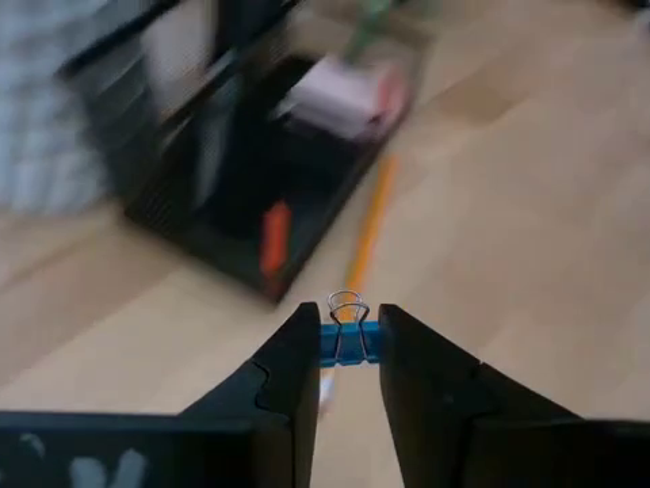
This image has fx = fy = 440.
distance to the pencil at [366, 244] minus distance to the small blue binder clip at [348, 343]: 16.1cm.
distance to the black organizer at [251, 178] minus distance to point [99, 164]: 3.7cm.
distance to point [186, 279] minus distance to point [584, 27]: -25.5cm.
